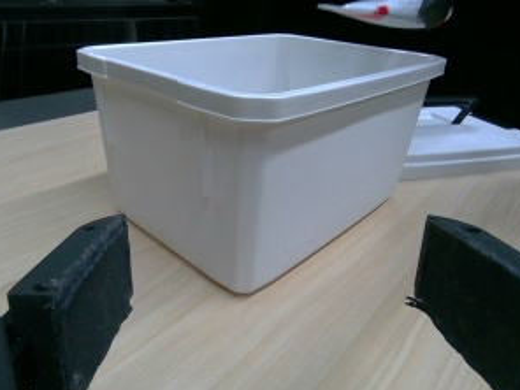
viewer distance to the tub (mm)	197
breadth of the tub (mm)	252
